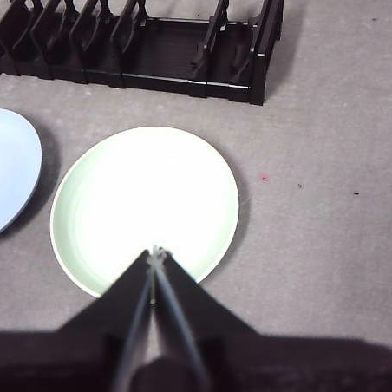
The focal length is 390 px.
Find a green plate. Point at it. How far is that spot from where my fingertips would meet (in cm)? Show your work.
Where the fingertips would meet: pixel (158, 258), depth: about 13.4 cm
Green plate: pixel (145, 206), depth: about 43.2 cm
Ahead = object depth - fingertip depth = 43.2 - 13.4 = 29.8 cm
Right of the fingertips: about -1.5 cm
Down from the fingertips: about 0.0 cm
Distance = sqrt(ahead^2 + right^2 + down^2) = sqrt(29.8^2 + (-1.5)^2 + 0.0^2) = 29.8 cm
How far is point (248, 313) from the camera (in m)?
0.361
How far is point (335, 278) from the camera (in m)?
0.358
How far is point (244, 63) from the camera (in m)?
0.456
